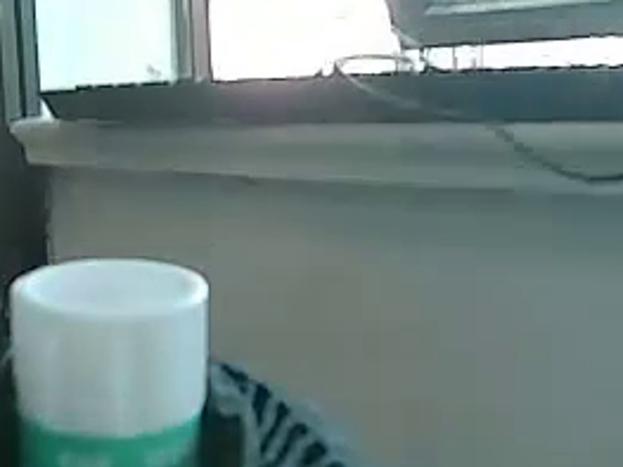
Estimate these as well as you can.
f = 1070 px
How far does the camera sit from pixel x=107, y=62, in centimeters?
86.1 centimeters.
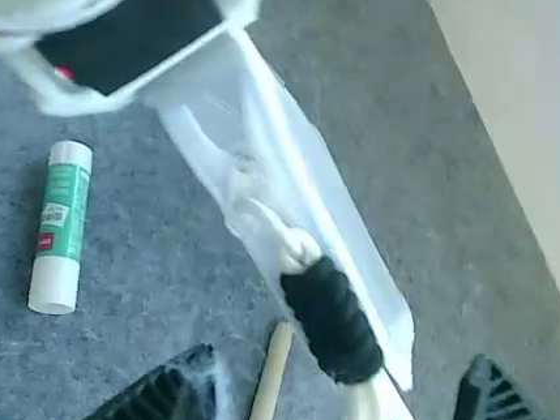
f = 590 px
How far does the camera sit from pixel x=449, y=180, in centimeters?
44.2 centimeters.
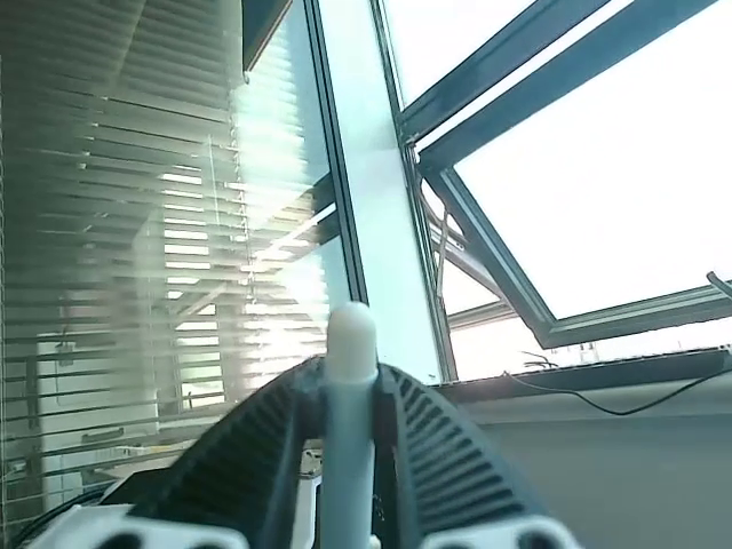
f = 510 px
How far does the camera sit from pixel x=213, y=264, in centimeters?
84.5 centimeters.
